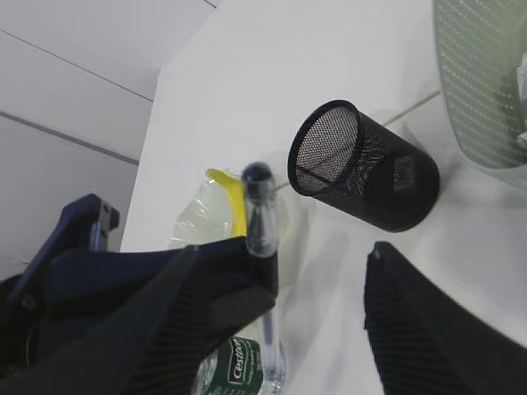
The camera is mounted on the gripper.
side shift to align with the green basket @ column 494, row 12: 7.0 in right
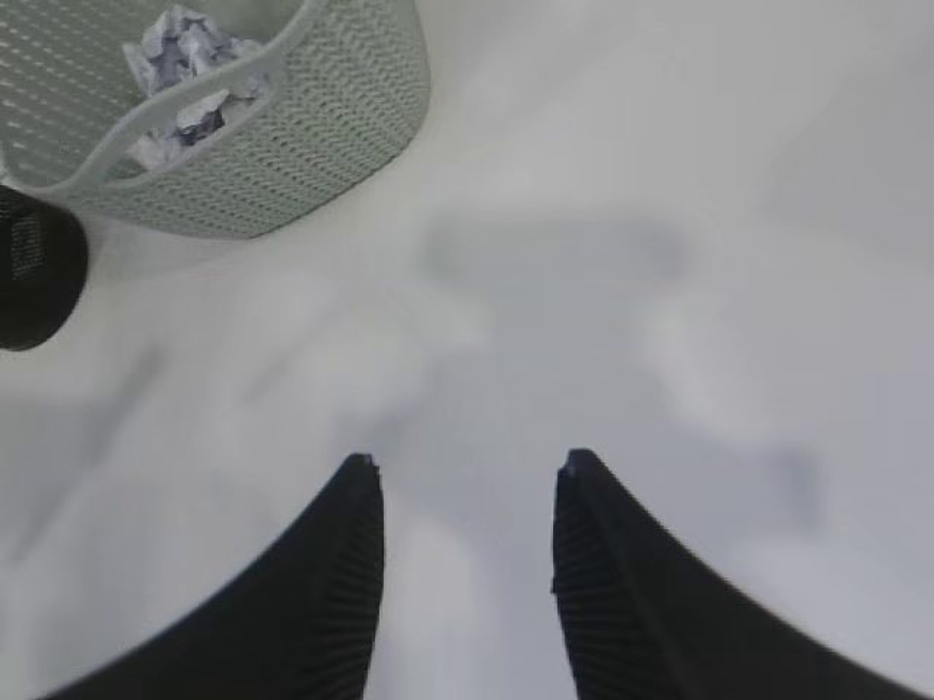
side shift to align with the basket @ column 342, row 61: 1.4 in left
